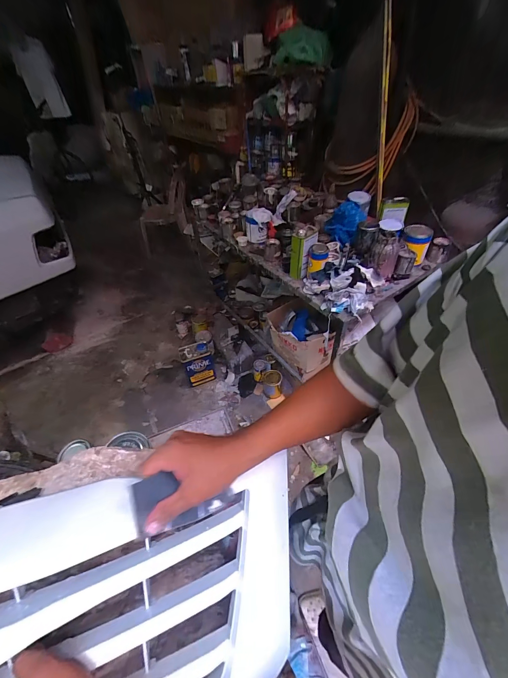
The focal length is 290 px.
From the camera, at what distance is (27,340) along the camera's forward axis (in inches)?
69.03

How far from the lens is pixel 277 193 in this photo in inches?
58.34

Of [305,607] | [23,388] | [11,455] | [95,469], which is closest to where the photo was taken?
[95,469]

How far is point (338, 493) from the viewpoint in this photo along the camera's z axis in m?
0.32

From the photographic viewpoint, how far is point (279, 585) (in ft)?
1.09

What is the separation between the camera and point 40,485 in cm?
47.0

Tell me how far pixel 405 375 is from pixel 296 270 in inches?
35.75

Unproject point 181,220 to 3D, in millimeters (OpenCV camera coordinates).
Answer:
(-616, -1011, 2460)

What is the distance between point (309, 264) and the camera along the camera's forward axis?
1.10m

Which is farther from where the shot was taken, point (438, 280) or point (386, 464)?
point (438, 280)

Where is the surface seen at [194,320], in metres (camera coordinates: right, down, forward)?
(-0.388, -0.122, 1.869)

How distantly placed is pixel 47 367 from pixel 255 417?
136.6cm

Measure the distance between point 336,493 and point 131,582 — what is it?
0.24 m

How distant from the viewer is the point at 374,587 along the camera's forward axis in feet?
0.73

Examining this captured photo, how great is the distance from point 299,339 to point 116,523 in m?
1.06

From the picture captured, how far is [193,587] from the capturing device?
329 millimetres

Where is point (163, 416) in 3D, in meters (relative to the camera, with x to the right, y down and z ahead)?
(-0.483, 0.414, 1.535)

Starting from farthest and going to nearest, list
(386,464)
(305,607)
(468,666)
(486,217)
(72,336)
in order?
(72,336) > (486,217) > (305,607) > (386,464) > (468,666)

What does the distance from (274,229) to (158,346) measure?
3.490 feet

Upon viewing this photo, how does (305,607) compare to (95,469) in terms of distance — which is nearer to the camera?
(95,469)

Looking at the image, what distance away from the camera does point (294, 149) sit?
195.5 centimetres

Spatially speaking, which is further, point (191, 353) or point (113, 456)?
point (191, 353)

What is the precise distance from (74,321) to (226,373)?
44.24 inches
